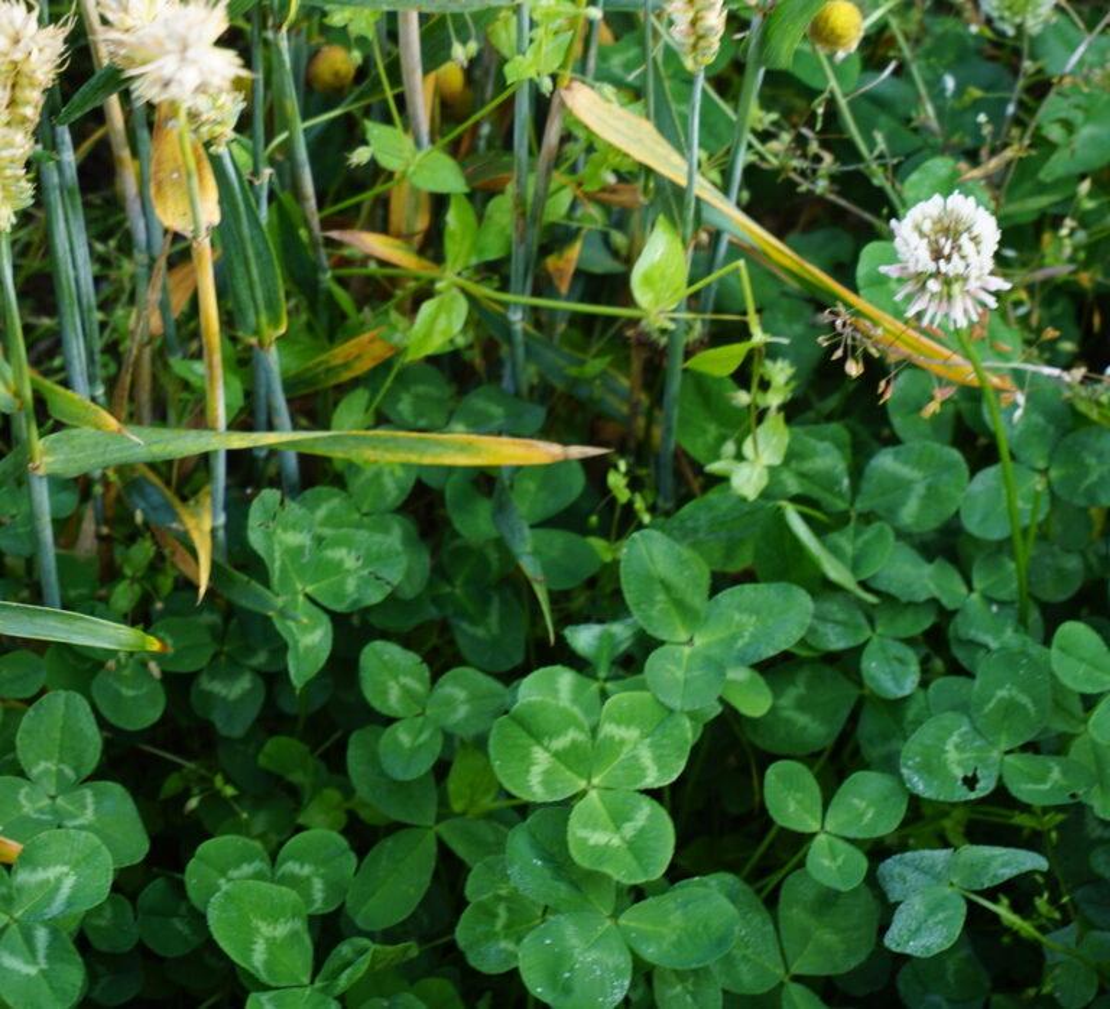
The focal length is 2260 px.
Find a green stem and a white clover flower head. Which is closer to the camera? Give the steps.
Green stem: at (680, 330), depth ≈ 41.1 cm
White clover flower head: at (947, 259), depth ≈ 36.5 cm
Compare the depths: 36.5 < 41.1
Closer: white clover flower head
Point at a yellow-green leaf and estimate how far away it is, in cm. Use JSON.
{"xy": [305, 441], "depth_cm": 38.1}
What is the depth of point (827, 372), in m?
0.489
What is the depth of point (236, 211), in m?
0.381
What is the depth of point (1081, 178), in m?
0.476
